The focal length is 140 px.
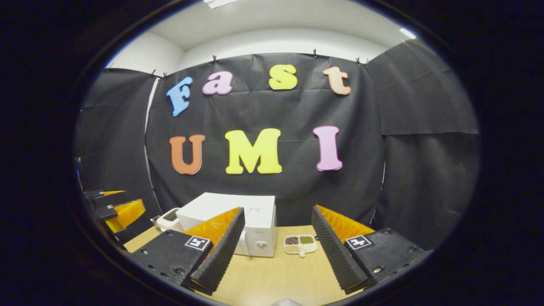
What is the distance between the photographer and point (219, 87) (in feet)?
2.611

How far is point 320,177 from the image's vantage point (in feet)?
2.680

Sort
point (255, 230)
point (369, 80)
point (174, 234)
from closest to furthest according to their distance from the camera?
point (174, 234) → point (255, 230) → point (369, 80)

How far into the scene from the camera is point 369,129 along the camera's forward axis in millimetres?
759

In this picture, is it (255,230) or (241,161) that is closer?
(255,230)

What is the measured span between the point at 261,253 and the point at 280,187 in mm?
485

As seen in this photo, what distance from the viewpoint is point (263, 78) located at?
79.7cm

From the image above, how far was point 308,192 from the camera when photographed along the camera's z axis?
828mm

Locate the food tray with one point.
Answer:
(300, 245)

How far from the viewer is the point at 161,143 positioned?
0.819m

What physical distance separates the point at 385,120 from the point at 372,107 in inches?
5.96

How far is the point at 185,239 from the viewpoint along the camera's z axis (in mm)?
59

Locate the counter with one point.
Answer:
(263,276)

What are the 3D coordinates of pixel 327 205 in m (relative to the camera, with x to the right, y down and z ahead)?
(0.370, 0.378, 0.823)

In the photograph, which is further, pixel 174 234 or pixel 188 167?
pixel 188 167

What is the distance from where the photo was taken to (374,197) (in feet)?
2.575

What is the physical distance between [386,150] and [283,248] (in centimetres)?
96.3

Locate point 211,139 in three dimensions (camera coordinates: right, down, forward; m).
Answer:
(-0.403, -0.127, 0.811)

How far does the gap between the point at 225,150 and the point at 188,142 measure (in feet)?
0.935
